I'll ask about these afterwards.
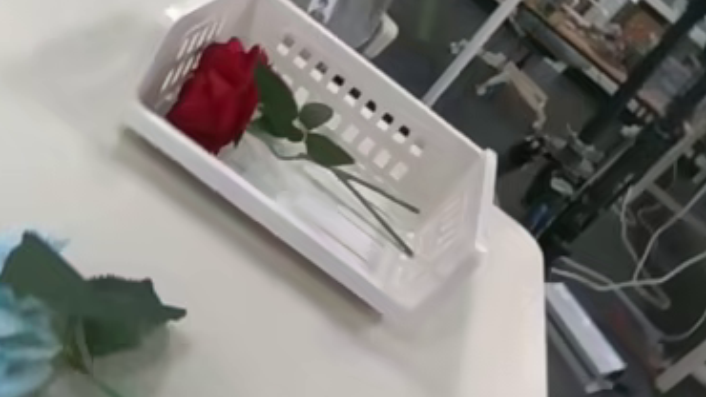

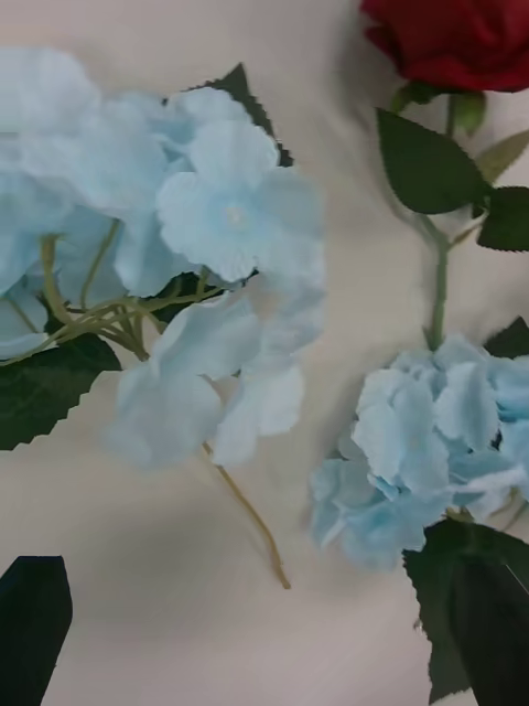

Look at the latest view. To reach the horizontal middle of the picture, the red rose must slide left.
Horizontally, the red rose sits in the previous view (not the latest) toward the left.
